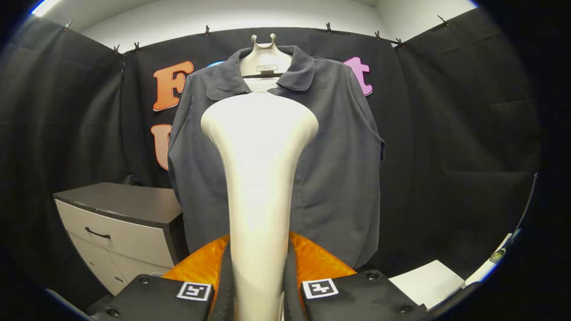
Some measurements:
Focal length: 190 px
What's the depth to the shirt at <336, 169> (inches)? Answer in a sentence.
The z-distance from the camera to the shirt at <336, 169> is 15.2 inches.
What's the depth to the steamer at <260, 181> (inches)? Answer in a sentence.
The z-distance from the camera to the steamer at <260, 181> is 4.5 inches.
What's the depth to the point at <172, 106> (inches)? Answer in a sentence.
The z-distance from the camera to the point at <172, 106> is 39.6 inches.
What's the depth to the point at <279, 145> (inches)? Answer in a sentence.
The z-distance from the camera to the point at <279, 145> is 4.8 inches.
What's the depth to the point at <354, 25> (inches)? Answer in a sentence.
The z-distance from the camera to the point at <354, 25> is 41.5 inches.
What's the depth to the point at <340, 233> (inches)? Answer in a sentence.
The z-distance from the camera to the point at <340, 233> is 14.6 inches.
